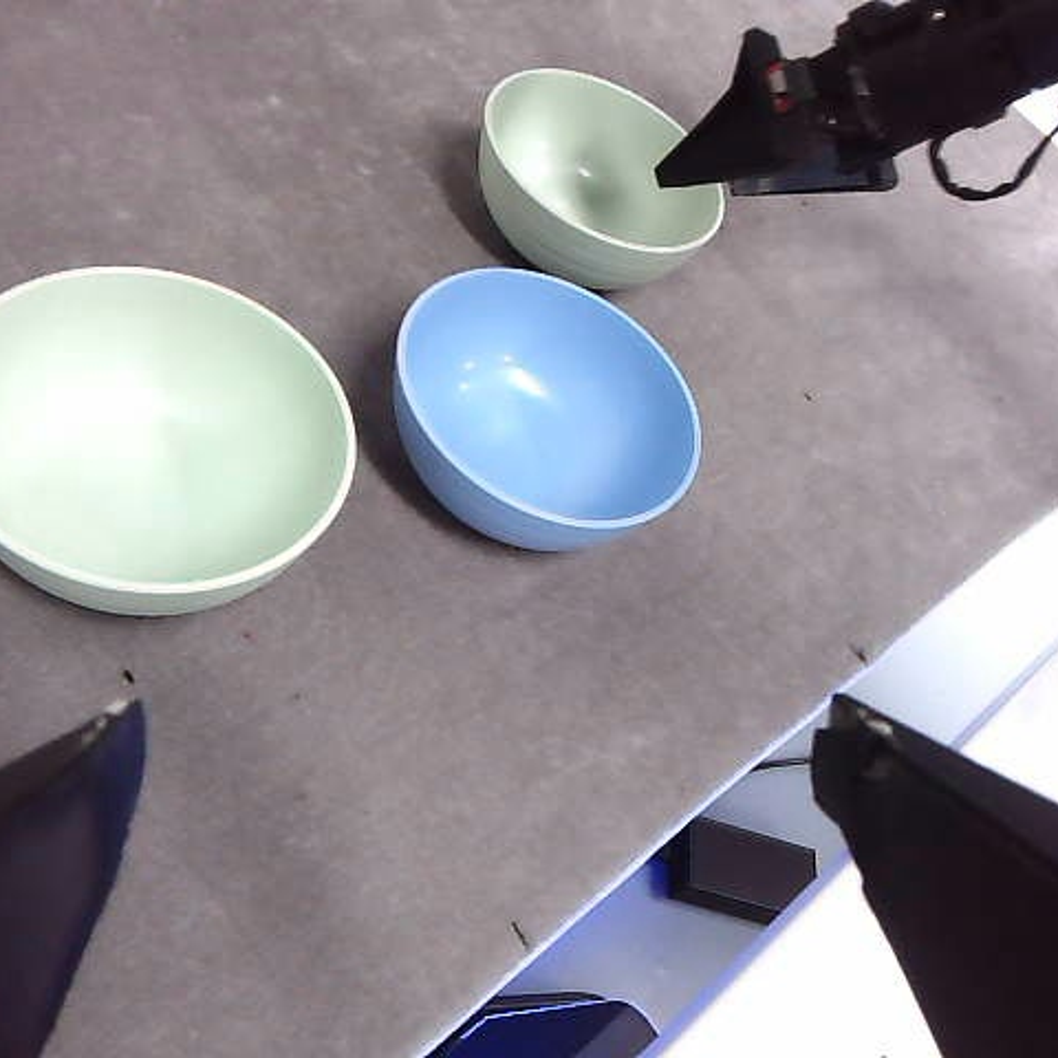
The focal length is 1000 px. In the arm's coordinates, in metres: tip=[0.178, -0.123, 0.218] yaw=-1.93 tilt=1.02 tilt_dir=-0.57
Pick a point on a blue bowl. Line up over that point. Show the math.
Blue bowl: at (549, 411)
Going straight down, the gripper lands at: (256, 1034)
Gap right in the picture ≈ 0.102 m
Gap up in the picture ≈ 0.273 m
Picture right, in the arm's axes = (cos(yaw), sin(yaw)) = (cos(-1.93), sin(-1.93)) = (-0.352, -0.936)
Picture up, in the arm's axes = (-sin(yaw), cos(yaw)) = (0.936, -0.352)
Move = gap right × picture right + gap up × picture up = 0.102 × (-0.352, -0.936) + 0.273 × (0.936, -0.352) = (0.220, -0.192) m
New position = tip + move = (0.178, -0.123) + (0.220, -0.192) = (0.398, -0.315) m
Length of the move = √(0.220² + (-0.192)²) = 0.292 m
Lined up before moving (within 0.02 m)? 0.292 ≥ 0.02, so no
